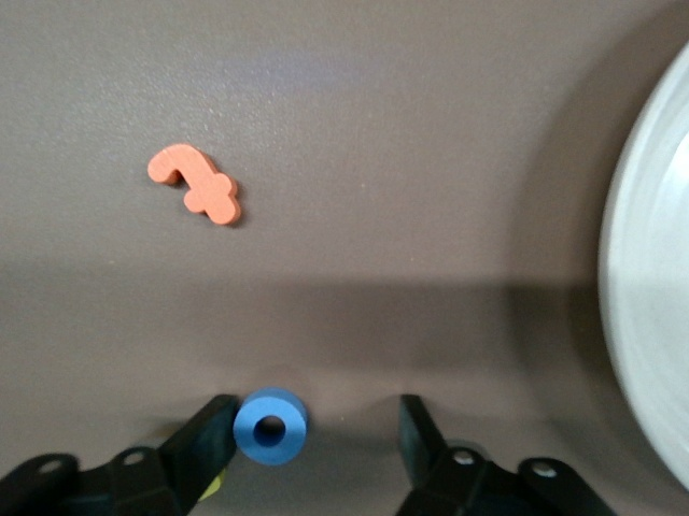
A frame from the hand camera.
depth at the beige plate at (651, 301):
6 inches
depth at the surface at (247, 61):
5 inches
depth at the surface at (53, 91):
5 inches
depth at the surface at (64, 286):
6 inches
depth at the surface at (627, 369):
5 inches
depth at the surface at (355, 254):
6 inches
